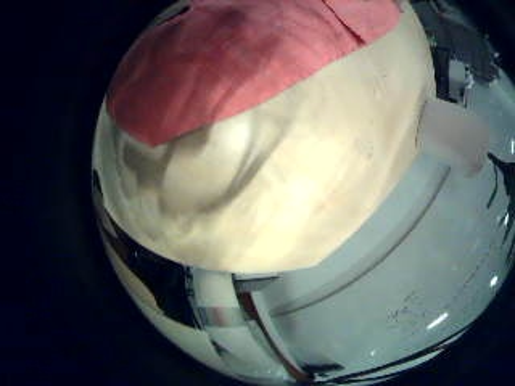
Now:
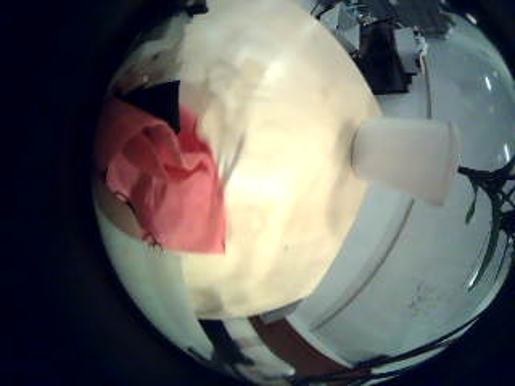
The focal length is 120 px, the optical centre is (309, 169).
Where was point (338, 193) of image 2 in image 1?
[407, 139]
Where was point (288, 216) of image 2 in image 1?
[389, 117]
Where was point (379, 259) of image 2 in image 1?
[378, 257]
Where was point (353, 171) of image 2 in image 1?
[417, 130]
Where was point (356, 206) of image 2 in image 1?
[402, 172]
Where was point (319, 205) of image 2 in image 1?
[400, 133]
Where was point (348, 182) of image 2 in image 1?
[412, 136]
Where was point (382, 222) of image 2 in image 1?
[393, 219]
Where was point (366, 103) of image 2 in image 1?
[432, 88]
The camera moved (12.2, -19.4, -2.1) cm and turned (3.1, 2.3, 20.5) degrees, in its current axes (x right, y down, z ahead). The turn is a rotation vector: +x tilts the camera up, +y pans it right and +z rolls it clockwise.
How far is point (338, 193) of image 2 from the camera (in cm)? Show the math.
Match in image 1: (407, 139)
Lens distortion: too large to triangulate
Depth by eye ≈ 27.3 cm
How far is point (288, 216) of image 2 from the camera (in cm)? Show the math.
Match in image 1: (389, 117)
Lens distortion: too large to triangulate
Depth by eye ≈ 19.5 cm
